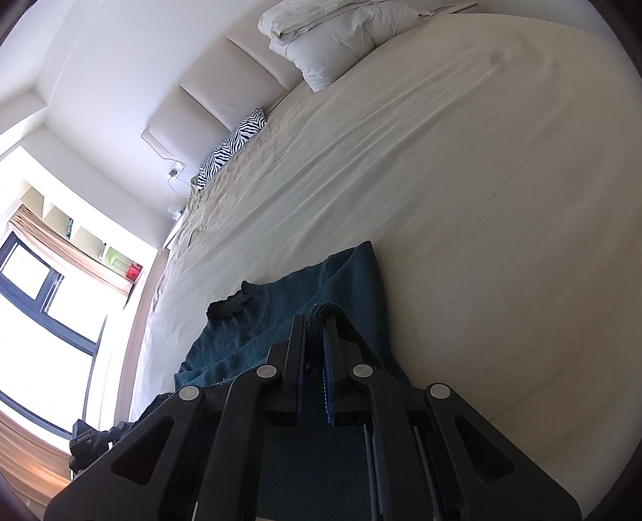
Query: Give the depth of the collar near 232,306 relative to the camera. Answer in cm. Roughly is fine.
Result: 40 cm
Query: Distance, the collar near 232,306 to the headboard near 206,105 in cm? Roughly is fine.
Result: 148 cm
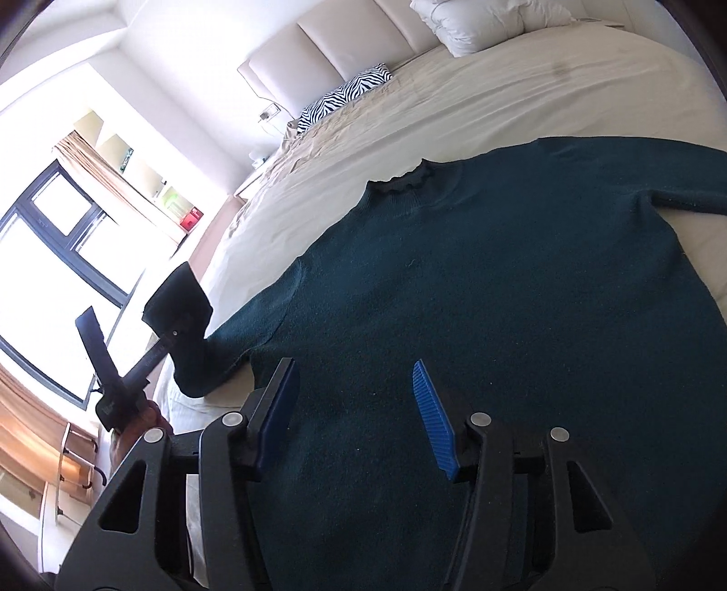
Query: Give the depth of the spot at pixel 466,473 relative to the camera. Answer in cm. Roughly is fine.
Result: 6 cm
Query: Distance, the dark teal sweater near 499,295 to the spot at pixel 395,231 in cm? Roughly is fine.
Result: 17 cm
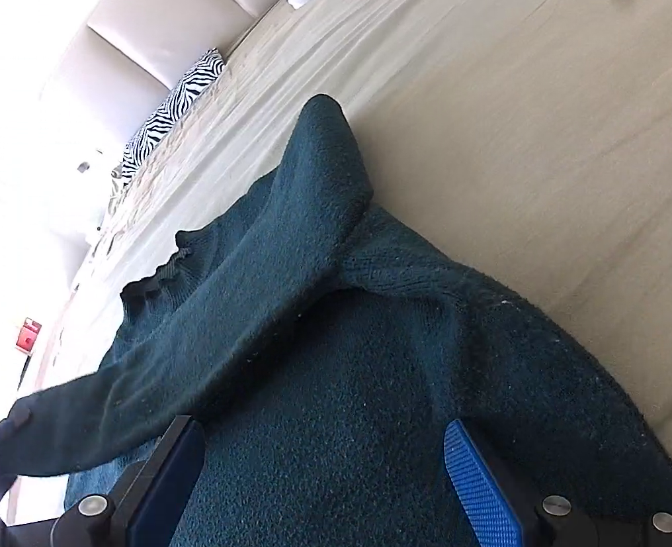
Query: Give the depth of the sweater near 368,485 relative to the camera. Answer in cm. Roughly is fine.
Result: 13 cm
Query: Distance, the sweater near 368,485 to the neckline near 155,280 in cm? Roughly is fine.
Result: 32 cm
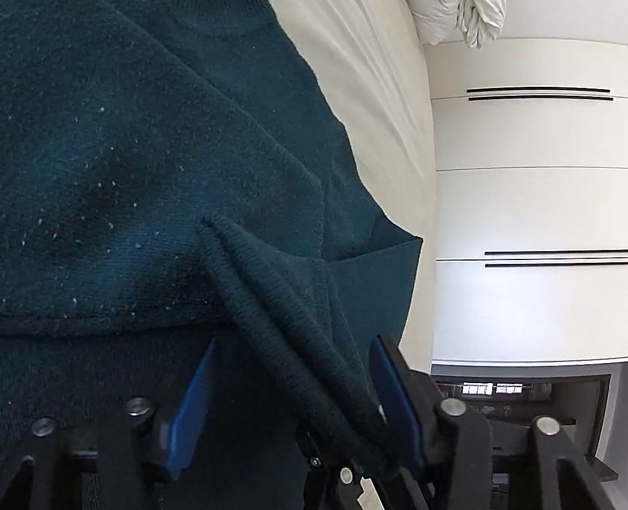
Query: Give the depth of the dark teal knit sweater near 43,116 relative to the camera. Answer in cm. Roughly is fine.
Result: 7 cm
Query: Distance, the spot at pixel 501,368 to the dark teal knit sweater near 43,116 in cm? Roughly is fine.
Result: 171 cm
